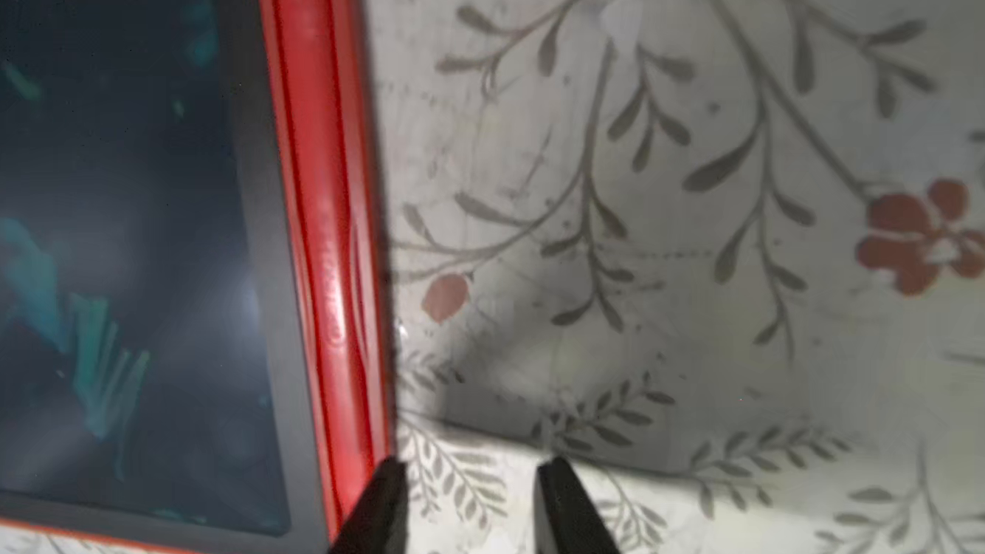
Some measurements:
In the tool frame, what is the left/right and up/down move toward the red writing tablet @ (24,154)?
9.1 cm left and 5.2 cm up
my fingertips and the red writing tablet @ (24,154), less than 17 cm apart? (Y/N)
Y
